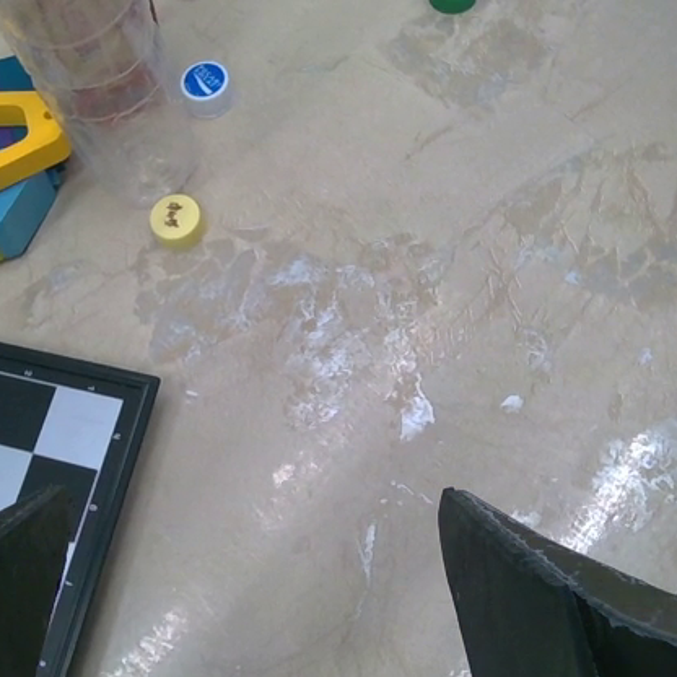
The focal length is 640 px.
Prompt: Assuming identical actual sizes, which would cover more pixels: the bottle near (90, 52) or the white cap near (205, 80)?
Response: the bottle

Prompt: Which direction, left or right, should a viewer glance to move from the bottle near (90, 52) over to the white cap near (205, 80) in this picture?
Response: right

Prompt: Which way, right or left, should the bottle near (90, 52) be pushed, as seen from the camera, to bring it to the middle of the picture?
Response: right

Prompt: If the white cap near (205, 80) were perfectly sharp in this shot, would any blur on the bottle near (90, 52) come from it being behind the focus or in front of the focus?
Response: in front of the focus

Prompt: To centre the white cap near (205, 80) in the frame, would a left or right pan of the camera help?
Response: left

